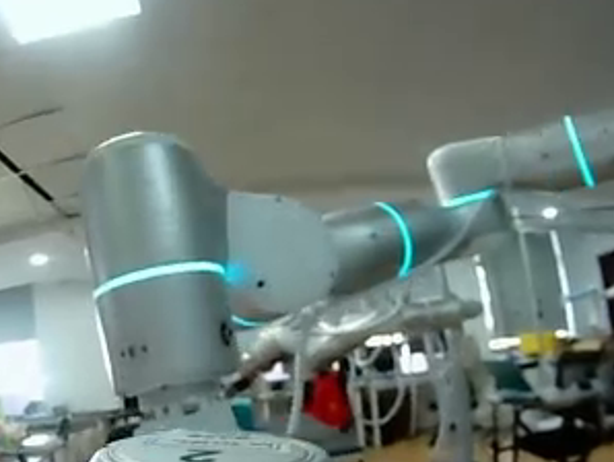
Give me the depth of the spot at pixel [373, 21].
Approx. 2.12 m
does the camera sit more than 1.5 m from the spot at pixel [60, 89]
Yes
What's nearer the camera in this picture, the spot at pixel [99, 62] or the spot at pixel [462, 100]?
The spot at pixel [99, 62]
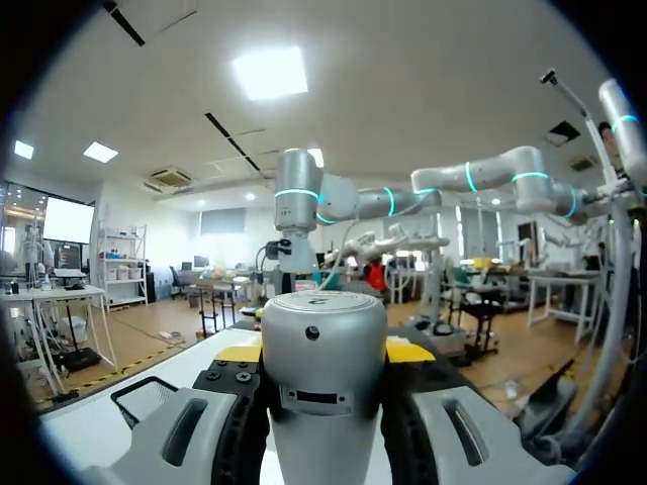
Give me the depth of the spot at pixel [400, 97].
Approx. 1.71 m
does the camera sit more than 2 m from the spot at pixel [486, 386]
No
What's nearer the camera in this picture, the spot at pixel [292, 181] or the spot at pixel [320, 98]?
The spot at pixel [292, 181]
